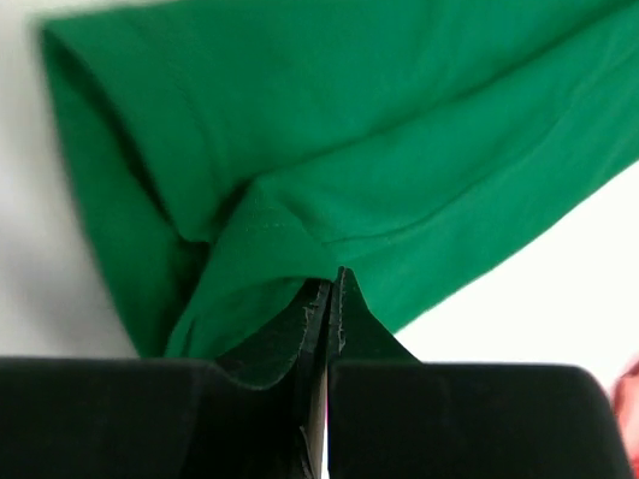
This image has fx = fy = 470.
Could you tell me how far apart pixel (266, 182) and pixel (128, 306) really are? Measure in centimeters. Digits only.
5.4
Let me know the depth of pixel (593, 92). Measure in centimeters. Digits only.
23.5
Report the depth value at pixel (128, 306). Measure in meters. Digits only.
0.140
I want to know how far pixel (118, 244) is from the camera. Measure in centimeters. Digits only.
13.3
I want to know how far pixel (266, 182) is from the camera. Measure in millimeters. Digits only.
151
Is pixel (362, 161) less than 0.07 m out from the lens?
no
